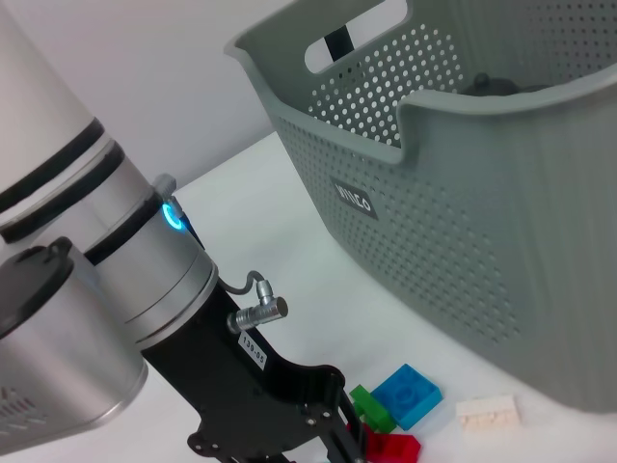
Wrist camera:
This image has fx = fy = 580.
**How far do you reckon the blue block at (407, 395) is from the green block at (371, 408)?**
approximately 0.023 m

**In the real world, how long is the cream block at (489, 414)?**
approximately 0.032 m

